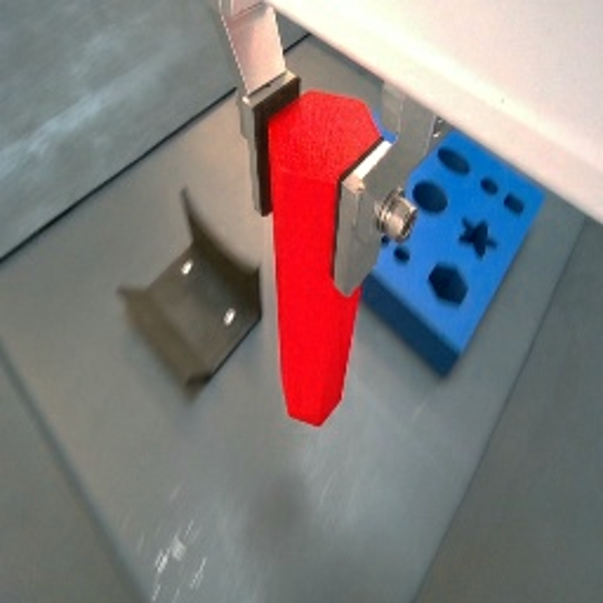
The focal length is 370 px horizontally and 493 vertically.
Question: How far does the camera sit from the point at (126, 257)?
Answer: It's 18.1 in away.

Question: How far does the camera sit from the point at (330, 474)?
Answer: It's 14.2 in away.

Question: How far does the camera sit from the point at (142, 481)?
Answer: It's 13.8 in away.

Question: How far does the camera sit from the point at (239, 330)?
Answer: It's 16.3 in away.

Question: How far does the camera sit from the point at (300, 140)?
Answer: It's 4.9 in away.

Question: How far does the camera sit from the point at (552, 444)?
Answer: It's 13.1 in away.

